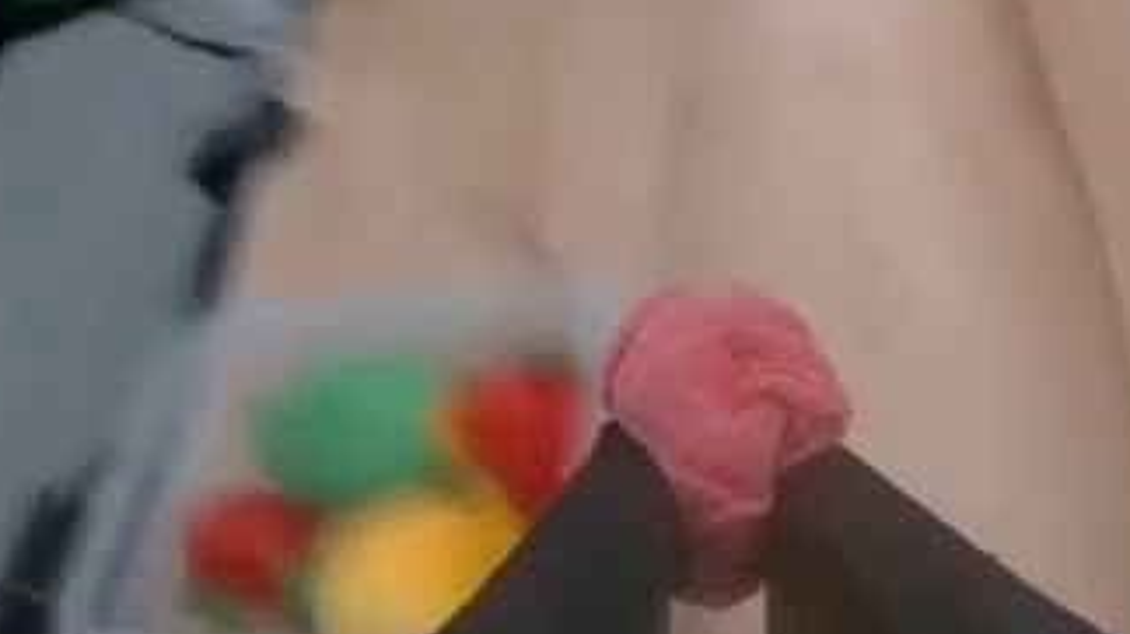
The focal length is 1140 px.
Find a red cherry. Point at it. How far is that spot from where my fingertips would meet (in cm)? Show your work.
Where the fingertips would meet: pixel (721, 457), depth ≈ 10.9 cm
Red cherry: pixel (250, 530), depth ≈ 35.6 cm
Forward = object depth - fingertip depth = 35.6 - 10.9 = 24.7 cm
Right of the fingertips ≈ -12.4 cm
Down from the fingertips ≈ 6.5 cm
Total distance = √(forward² + right² + down²) = √(24.7² + (-12.4)² + 6.5²) = 28.4 cm
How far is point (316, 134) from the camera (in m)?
0.51
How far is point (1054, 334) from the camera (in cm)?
31.3
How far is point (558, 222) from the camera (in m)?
0.42
